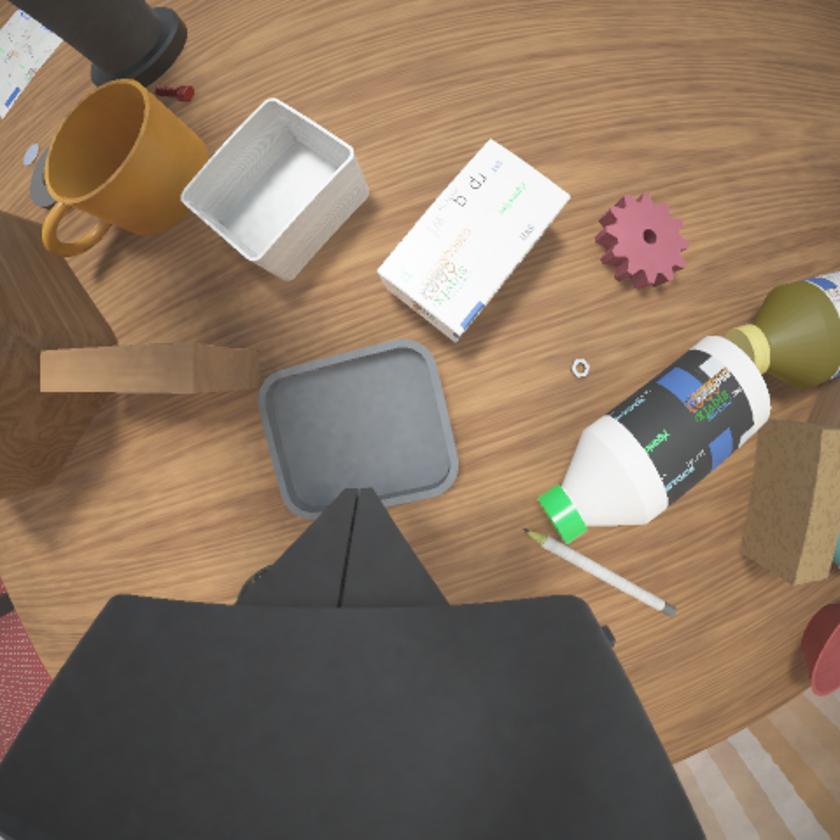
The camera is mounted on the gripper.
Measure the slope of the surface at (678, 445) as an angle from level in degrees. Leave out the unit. 11
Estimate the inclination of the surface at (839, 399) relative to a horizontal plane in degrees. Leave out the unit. 90
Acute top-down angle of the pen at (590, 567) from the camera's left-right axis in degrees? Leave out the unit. 30
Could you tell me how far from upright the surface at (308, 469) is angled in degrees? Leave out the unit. 90
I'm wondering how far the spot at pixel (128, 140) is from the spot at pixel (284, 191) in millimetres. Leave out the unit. 135
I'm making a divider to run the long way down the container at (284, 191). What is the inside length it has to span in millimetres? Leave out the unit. 73
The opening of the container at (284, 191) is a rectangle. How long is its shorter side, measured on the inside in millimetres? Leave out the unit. 64
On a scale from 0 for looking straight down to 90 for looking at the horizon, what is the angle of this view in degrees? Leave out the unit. 6
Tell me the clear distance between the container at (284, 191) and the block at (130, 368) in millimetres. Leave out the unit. 45
